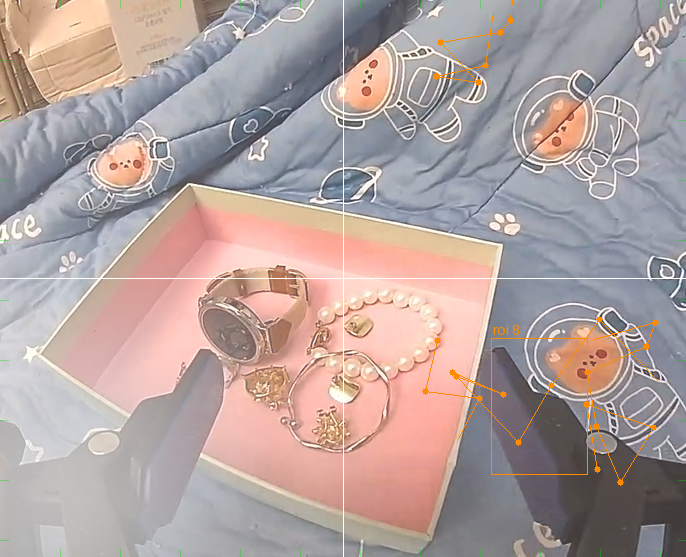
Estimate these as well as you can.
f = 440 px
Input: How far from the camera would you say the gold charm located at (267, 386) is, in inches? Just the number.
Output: 8.7
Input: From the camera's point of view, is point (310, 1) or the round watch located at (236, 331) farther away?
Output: point (310, 1)
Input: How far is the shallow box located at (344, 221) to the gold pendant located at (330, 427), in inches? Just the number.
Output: 4.4
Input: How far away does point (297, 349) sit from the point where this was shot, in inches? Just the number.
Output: 9.5
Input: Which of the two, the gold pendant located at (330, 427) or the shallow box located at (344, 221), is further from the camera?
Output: shallow box
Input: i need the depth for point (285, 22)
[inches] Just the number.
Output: 11.4
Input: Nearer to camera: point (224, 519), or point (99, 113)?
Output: point (224, 519)
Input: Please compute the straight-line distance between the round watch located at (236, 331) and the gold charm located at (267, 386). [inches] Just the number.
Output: 1.3
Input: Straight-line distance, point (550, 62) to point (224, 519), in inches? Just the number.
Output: 13.0
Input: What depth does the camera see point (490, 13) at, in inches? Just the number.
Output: 9.4
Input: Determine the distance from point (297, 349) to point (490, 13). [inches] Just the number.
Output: 9.5
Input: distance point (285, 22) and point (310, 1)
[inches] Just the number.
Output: 1.1
